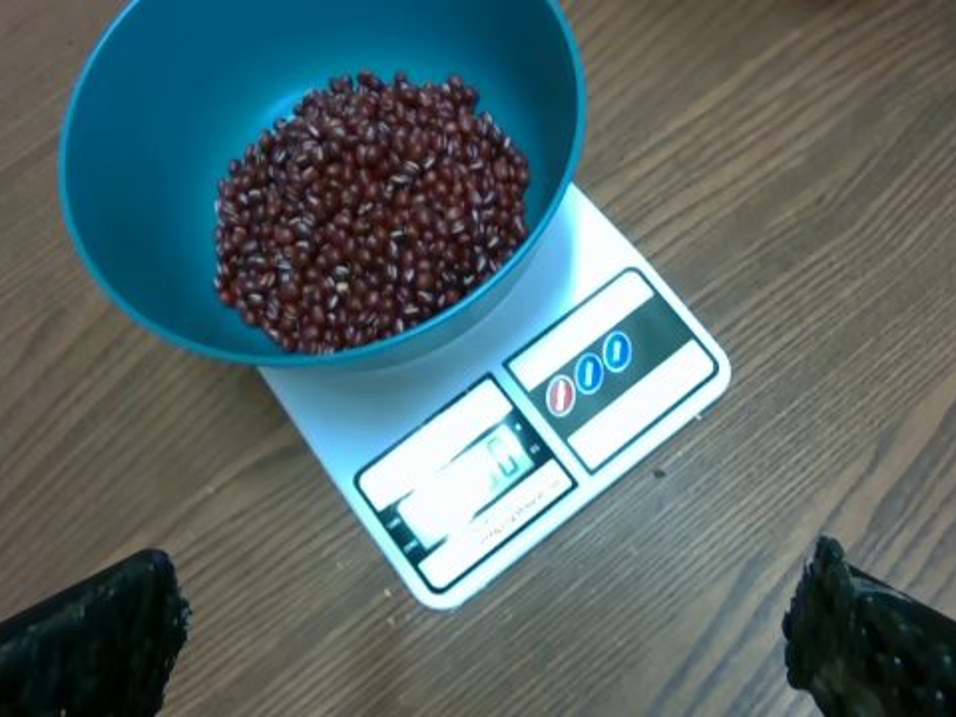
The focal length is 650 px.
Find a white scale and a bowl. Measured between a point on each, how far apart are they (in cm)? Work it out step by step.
White scale: at (471, 441), depth ≈ 25.2 cm
Bowl: at (202, 68), depth ≈ 24.4 cm
Gap in the image plane ≈ 17.5 cm
Depth gap = 25.2 - 24.4 = 0.8 cm
Straight-line distance = sqrt(gap in the image plane^2 + depth gap^2) = sqrt(17.5^2 + 0.8^2) = 17.5 cm
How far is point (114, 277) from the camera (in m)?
0.194
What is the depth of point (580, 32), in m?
0.327
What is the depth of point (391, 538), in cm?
24.5
